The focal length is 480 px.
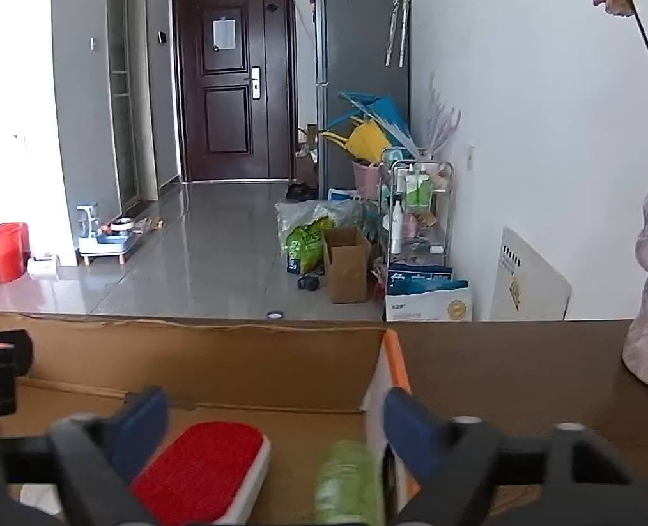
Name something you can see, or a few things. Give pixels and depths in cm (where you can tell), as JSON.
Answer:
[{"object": "red brush", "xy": [204, 468], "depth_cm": 20.9}, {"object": "green bottle", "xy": [346, 479]}, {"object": "box", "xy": [211, 365], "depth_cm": 31.8}]

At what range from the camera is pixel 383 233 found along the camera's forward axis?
6.833 feet

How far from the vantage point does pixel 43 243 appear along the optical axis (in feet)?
8.249

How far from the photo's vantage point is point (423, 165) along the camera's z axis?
1796 millimetres

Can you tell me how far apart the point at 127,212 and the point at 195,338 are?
11.664 ft

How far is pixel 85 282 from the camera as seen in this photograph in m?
2.442

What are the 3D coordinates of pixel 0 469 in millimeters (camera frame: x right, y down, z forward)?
(-55, 36, 63)

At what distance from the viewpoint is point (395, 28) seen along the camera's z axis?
2.561 meters

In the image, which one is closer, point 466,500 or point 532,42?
point 466,500

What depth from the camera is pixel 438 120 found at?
2.081 metres

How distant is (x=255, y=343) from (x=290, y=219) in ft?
7.764

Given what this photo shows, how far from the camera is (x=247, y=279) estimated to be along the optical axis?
8.204 ft

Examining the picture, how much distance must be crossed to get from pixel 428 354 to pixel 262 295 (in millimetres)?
1955

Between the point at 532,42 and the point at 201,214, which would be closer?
the point at 532,42

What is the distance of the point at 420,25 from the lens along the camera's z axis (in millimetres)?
2290

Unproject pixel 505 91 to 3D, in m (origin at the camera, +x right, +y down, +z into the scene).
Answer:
(0.548, -0.511, 1.287)

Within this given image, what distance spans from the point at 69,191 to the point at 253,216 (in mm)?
1424

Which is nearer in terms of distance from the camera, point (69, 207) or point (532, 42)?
point (532, 42)
